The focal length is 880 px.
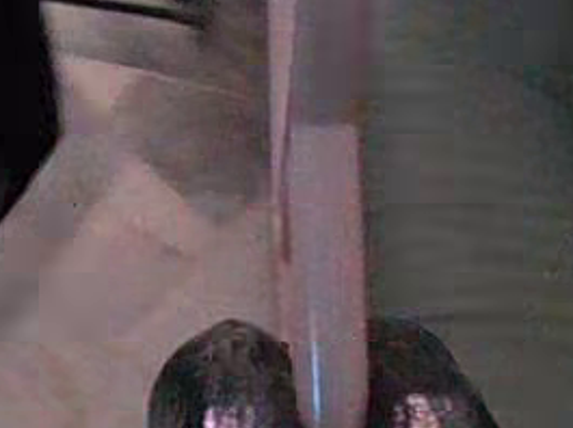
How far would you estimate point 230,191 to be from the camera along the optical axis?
1.04 metres

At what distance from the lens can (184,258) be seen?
96.3 cm

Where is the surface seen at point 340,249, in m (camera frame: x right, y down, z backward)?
(0.005, 0.003, -0.078)

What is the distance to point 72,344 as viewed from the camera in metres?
0.86

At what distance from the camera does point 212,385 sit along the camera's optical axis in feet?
0.23

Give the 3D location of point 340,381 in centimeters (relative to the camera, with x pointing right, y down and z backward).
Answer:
(0.5, 1.4, -7.3)

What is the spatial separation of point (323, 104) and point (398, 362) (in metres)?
0.02

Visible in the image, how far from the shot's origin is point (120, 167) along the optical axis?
1025 millimetres

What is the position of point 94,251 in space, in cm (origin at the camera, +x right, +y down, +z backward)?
(-21.0, 4.2, -93.9)

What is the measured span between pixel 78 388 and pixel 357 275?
2.633 feet

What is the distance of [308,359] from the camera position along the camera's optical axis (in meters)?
0.07

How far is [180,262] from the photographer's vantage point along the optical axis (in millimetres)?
957

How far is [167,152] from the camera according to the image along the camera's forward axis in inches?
41.75

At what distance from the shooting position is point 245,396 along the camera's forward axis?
0.230 feet
